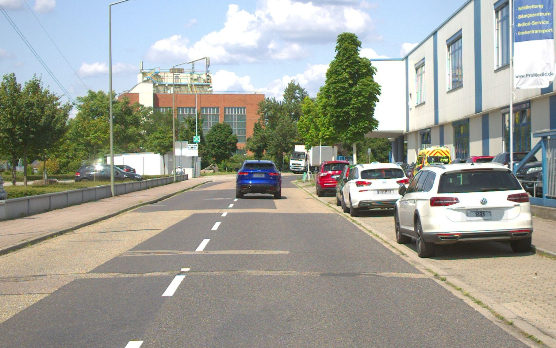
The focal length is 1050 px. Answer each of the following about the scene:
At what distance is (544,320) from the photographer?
10.5 meters

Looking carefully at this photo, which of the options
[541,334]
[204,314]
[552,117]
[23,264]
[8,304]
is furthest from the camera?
[552,117]

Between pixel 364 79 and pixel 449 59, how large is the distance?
3332 centimetres

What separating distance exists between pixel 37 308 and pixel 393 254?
7922 millimetres

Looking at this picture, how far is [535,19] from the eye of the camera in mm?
29992

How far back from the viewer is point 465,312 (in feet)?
35.9

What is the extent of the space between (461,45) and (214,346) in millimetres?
62322

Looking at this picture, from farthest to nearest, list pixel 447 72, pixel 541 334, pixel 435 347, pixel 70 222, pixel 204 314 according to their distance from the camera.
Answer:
pixel 447 72, pixel 70 222, pixel 204 314, pixel 541 334, pixel 435 347

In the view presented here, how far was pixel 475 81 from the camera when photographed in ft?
202

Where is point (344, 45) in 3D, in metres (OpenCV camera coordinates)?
(2.50, -4.80, 39.53)

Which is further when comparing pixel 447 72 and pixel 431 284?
pixel 447 72

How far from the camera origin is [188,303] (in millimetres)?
11225

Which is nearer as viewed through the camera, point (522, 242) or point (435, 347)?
point (435, 347)

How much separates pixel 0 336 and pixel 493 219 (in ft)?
29.9

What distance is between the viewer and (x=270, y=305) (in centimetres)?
1090

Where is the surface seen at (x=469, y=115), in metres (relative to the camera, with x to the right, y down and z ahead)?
(11.64, -3.50, 63.83)

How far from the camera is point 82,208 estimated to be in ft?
110

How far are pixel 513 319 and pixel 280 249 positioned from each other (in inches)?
308

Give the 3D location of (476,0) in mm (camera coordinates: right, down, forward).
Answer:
(11420, -9914, 60557)

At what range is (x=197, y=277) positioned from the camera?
528 inches

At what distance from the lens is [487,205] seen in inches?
639

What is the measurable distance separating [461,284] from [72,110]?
1284 inches
